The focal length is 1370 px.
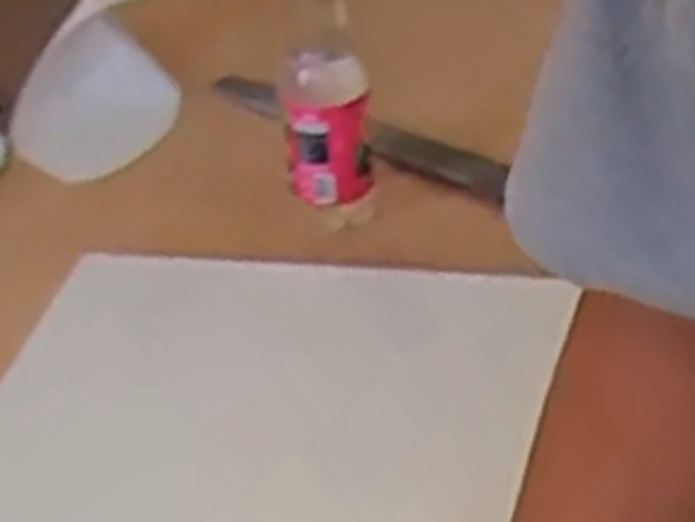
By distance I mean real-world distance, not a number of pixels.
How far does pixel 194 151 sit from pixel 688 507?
61.1 cm

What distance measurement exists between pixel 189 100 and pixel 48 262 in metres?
0.155

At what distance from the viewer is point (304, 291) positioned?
0.811 metres

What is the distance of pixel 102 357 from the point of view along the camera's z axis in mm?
779

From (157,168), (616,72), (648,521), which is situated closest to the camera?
(616,72)

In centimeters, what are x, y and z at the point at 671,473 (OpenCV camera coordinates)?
(10.6, 7.0, 44.8)

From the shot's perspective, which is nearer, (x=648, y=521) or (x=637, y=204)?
(x=637, y=204)

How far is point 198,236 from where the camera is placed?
39.76 inches

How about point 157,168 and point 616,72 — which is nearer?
point 616,72

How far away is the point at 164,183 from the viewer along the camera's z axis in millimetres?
988

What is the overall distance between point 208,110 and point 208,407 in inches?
11.91

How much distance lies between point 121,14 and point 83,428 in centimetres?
44.0

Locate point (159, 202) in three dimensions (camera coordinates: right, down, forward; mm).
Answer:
(-134, -42, 989)

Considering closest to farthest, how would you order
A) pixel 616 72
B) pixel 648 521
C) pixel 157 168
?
pixel 616 72 < pixel 648 521 < pixel 157 168

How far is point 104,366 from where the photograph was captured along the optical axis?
778 mm

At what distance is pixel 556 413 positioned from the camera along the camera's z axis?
0.465 meters

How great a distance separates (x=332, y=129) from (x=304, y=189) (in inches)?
1.77

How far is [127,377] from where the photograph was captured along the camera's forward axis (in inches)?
30.41

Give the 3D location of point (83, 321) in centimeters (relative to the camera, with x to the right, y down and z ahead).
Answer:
(-14.8, 3.4, 77.9)

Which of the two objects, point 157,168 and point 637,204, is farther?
point 157,168

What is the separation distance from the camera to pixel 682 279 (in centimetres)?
40.3

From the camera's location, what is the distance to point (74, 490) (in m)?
0.700

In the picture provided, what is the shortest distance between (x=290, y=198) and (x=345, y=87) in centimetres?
22.1
